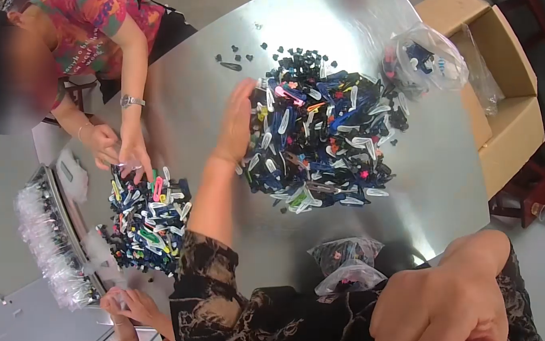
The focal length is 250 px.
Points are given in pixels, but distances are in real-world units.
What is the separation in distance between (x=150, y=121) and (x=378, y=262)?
0.692 m

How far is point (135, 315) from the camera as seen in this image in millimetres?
544

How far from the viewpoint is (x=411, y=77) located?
316 millimetres

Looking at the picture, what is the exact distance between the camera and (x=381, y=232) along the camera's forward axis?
611mm

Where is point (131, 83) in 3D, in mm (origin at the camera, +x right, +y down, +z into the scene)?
(-325, -198, 478)

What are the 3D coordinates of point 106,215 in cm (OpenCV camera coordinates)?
(-53.8, 15.4, 66.4)

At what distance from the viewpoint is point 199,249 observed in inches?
14.37

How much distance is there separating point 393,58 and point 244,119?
287mm

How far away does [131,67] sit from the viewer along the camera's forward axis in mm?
473

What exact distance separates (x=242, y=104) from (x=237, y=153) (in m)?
0.082

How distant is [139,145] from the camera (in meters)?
0.479

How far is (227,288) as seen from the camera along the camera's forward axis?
347 mm

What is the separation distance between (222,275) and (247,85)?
1.085 ft

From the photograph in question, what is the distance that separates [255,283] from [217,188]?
12.49 inches

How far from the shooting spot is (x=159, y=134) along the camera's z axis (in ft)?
1.809

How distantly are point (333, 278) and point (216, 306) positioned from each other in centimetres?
19.4

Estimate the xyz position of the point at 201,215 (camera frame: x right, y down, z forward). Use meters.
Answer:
(-0.118, 0.076, 0.394)

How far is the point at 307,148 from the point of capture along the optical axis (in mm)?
452
